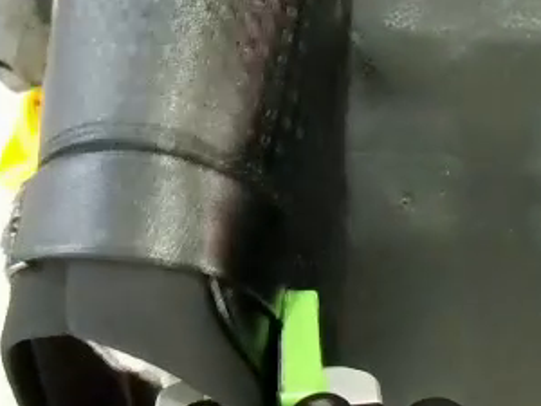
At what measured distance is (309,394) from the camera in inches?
4.48

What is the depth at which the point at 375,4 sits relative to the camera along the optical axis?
0.593ft

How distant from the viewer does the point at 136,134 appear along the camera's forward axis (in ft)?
0.423

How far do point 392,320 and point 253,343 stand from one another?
0.309 ft

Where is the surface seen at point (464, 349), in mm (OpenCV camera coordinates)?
(61, 47, 198)

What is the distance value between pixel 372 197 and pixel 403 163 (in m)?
0.015

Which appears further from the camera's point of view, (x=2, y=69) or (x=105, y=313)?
(x=2, y=69)

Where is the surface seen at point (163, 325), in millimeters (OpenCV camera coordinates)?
(-19, 22, 114)

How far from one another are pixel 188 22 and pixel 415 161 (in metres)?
0.085

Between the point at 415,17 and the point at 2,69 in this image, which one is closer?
the point at 415,17

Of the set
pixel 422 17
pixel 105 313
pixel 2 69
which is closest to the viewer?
pixel 105 313

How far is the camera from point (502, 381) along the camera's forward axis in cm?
19.5

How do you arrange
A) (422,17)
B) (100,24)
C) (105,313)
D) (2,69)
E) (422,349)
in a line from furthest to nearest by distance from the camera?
(2,69), (422,349), (422,17), (100,24), (105,313)

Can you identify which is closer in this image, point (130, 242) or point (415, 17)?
point (130, 242)

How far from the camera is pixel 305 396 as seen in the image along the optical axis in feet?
0.370

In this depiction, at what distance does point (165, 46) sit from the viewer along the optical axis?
0.133m

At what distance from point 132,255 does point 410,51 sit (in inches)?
4.12

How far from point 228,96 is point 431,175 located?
79 mm

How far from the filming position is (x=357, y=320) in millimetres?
210

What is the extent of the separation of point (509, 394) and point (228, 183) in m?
0.126

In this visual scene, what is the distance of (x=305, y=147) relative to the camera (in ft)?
0.484

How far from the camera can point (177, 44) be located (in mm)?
133

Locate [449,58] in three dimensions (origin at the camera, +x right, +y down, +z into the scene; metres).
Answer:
(0.051, -0.040, 0.177)
